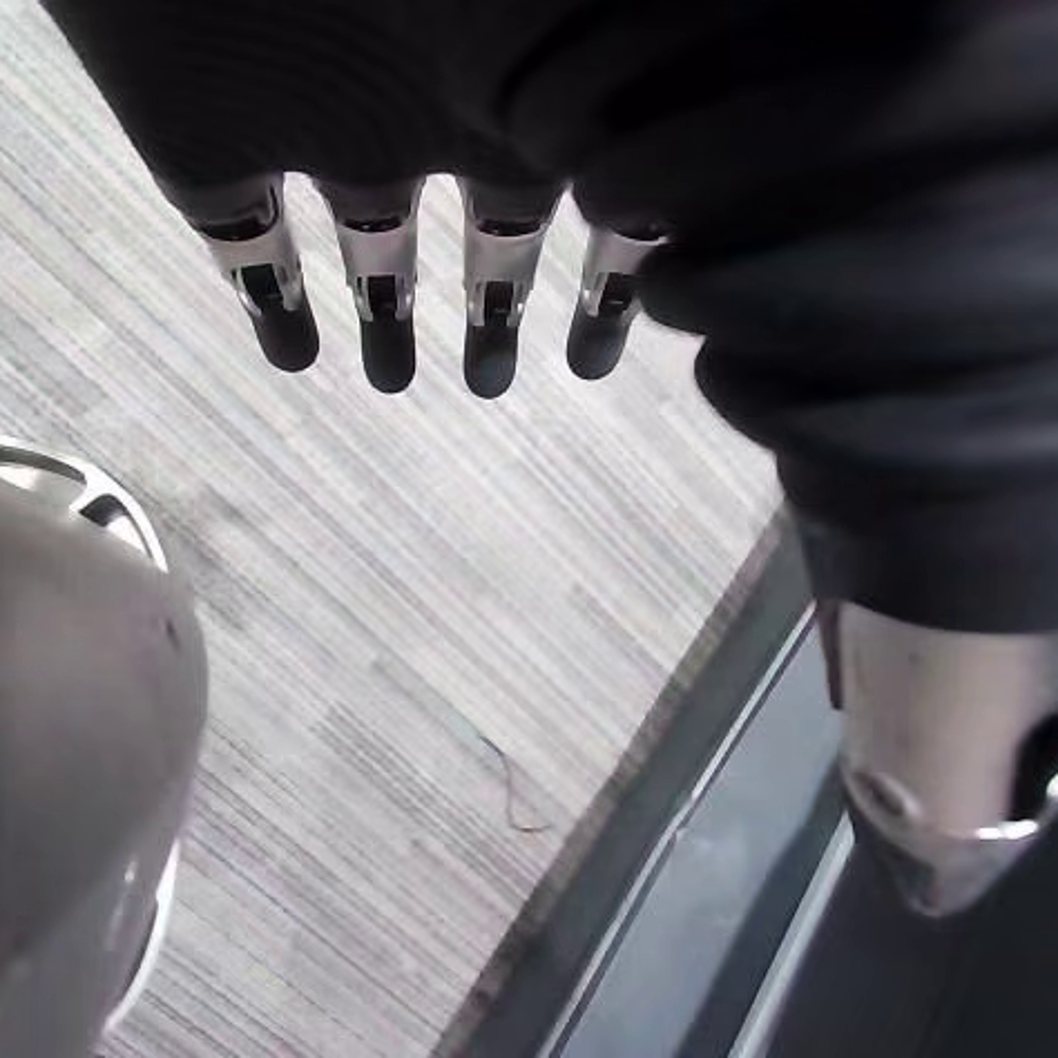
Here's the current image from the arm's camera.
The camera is 24.1 inches above the floor.
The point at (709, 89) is 22.6 inches above the floor.
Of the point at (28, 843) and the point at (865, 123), the point at (865, 123) is higher.
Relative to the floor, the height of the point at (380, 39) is 21.7 inches.
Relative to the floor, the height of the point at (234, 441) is 0.0 inches.
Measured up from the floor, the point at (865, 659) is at 21.9 inches.
